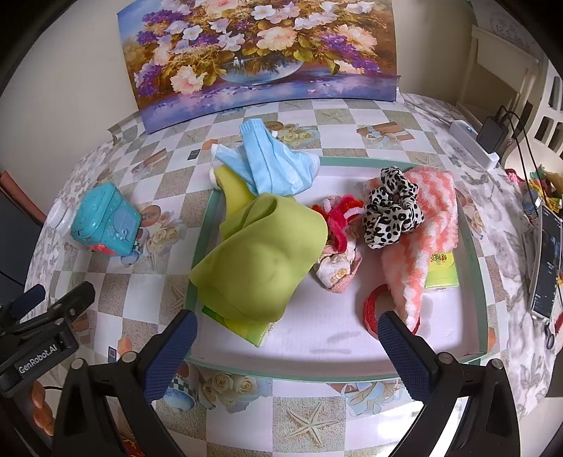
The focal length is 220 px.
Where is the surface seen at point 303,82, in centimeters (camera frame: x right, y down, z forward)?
(3.6, -32.8, 33.6)

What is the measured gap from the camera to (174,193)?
28.8 centimetres

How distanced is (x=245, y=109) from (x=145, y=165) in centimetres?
23.3

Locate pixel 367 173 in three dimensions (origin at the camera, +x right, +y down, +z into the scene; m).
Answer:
(0.103, -0.093, 0.247)

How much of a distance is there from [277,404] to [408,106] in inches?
21.41

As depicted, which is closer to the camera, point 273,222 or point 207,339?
point 273,222

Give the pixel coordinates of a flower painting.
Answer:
(260, 53)

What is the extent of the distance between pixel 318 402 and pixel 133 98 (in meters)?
0.767

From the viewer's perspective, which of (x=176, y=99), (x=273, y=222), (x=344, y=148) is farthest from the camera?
(x=176, y=99)

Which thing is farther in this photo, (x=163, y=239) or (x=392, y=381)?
(x=163, y=239)

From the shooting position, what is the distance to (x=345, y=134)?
297 mm

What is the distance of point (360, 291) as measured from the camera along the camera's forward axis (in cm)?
19.3

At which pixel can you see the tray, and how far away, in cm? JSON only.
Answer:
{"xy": [446, 322], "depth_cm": 16.5}

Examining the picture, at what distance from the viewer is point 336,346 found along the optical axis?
0.175m

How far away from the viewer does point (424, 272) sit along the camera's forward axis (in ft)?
0.440

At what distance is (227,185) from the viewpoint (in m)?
0.187

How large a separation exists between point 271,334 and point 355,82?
1.511 feet

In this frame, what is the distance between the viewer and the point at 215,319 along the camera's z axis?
17.8 cm

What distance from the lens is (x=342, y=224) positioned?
180mm
